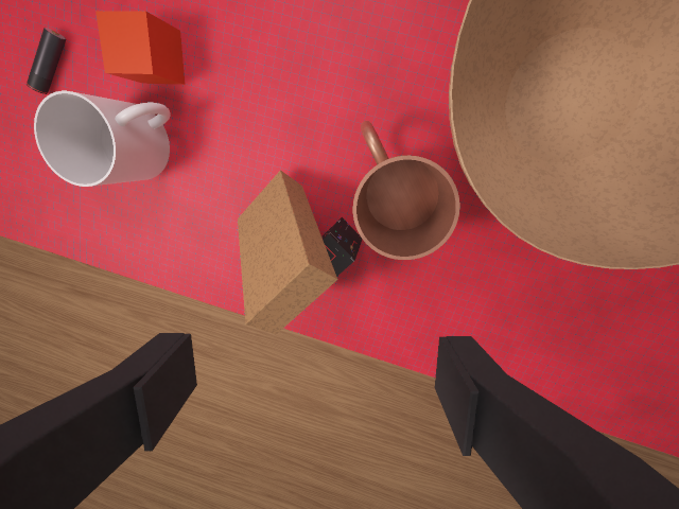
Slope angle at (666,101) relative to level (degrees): 43°
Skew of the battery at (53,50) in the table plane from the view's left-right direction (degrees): 53°
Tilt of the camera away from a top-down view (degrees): 20°
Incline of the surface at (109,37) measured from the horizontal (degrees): 0°
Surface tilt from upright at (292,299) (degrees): 56°
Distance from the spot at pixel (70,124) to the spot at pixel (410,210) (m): 0.361 m
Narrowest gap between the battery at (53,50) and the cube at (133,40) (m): 0.080 m
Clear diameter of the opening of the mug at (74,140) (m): 0.080 m
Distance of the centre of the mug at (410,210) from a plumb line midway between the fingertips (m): 0.048 m
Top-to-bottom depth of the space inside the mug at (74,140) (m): 0.072 m
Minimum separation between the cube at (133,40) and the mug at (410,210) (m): 0.199 m
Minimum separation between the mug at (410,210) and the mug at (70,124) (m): 0.194 m
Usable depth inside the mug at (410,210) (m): 0.090 m
